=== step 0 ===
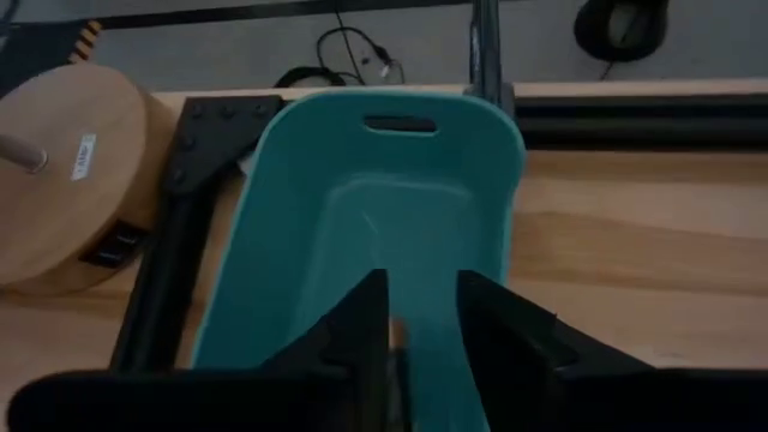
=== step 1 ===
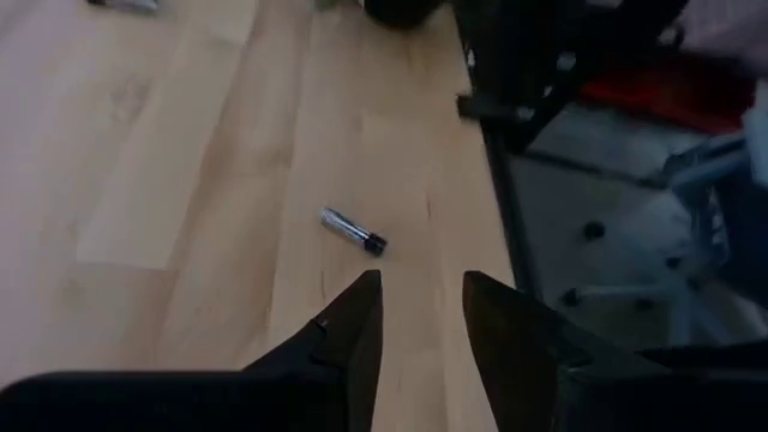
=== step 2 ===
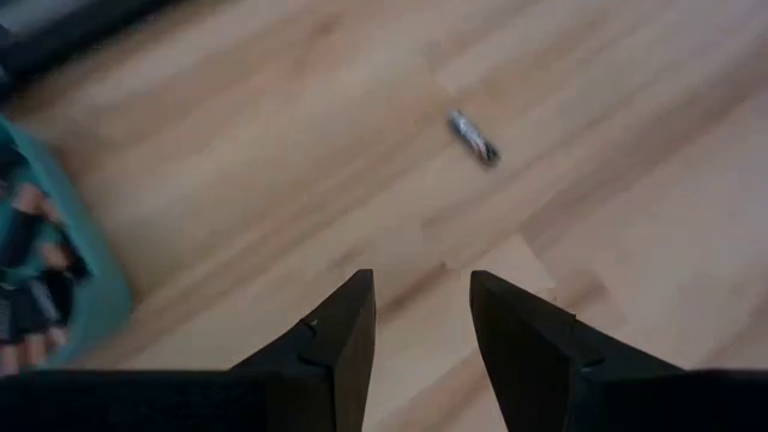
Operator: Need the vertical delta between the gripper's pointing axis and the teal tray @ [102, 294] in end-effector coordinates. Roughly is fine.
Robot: 48 millimetres down.
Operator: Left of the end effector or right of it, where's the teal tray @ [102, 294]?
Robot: Left.
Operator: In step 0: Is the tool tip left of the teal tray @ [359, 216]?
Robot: No.
